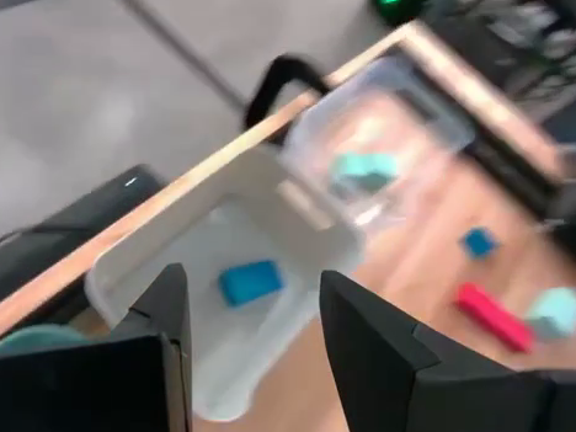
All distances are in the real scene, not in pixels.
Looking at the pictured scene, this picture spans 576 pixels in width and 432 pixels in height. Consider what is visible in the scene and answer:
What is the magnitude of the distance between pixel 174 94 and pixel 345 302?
1570 mm

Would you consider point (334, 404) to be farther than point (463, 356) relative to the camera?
Yes

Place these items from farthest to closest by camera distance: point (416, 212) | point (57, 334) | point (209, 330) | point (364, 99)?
1. point (364, 99)
2. point (416, 212)
3. point (209, 330)
4. point (57, 334)

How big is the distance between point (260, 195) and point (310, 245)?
0.068 m

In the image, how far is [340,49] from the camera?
6.616 ft

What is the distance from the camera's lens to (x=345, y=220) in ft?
1.148

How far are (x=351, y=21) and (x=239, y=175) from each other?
6.871 ft

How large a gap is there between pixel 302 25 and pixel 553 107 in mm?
1503

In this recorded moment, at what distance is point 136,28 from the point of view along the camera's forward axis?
1596mm

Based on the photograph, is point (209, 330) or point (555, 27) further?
point (555, 27)

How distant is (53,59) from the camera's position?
1374mm

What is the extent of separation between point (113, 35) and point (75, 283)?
61.34 inches

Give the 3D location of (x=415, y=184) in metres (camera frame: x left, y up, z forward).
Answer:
(-0.160, 0.040, 0.523)

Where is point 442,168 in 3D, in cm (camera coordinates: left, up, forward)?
(-20.6, 6.5, 55.8)

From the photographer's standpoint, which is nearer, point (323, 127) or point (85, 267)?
point (85, 267)

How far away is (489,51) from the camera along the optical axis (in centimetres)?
209.9

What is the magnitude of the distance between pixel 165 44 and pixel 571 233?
155.6 centimetres

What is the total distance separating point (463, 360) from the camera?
0.066 m

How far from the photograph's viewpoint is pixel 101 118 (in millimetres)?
1335

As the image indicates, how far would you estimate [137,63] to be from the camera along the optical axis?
1512mm

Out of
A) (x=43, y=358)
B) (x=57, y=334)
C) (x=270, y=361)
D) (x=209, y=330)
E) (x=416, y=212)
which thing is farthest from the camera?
(x=416, y=212)

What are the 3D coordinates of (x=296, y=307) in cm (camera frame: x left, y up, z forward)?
(-0.7, -8.5, 37.4)

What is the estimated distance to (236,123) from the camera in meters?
1.550
